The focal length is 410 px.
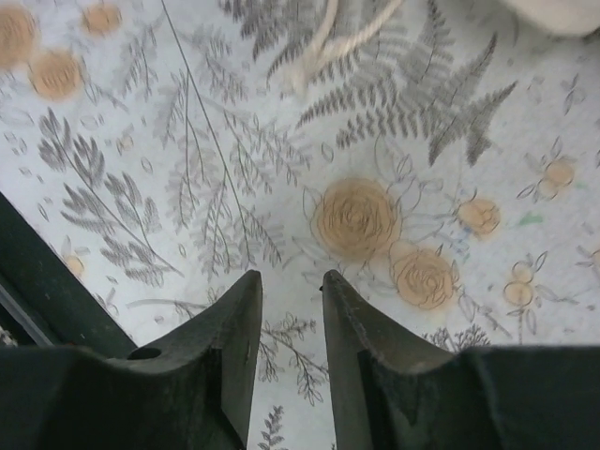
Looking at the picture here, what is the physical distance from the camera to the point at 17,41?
216 mm

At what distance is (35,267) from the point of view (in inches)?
8.30

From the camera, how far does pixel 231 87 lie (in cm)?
20.7

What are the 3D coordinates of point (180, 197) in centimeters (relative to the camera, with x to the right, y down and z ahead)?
(-5.9, -1.3, 19.7)

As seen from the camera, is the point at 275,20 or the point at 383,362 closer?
the point at 383,362

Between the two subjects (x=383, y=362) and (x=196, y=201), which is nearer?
(x=383, y=362)

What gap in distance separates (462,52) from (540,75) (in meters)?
0.040

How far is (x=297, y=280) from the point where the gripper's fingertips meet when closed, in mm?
39

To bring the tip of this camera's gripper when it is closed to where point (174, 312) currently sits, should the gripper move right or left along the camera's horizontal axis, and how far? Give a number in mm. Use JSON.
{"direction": "left", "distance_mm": 55}

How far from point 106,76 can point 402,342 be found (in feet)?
0.673

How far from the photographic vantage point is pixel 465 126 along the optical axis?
19.9 centimetres

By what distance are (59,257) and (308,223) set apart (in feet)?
0.402

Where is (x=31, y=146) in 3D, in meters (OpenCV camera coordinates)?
(-0.138, -0.040, 0.205)

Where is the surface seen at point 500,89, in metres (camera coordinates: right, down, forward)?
(0.099, -0.067, 0.202)

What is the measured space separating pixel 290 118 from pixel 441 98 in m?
0.075

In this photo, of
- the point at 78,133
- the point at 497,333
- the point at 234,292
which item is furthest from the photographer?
the point at 78,133

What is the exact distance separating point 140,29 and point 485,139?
0.613 ft

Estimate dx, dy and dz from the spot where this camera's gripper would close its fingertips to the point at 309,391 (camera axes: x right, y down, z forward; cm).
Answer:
(0.8, 5.4, 3.0)

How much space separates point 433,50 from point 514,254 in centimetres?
10.9

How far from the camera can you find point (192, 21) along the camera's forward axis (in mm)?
215

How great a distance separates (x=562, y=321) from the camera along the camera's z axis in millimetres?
181

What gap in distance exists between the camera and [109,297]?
0.622 feet

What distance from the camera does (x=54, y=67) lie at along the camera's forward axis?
0.213m

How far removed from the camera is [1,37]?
217mm

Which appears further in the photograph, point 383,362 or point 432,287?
point 432,287

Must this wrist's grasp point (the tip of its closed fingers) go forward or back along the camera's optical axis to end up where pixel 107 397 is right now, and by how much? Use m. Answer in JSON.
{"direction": "back", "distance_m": 0.112}

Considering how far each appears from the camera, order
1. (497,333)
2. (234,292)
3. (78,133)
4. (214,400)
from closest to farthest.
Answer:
(214,400)
(234,292)
(497,333)
(78,133)
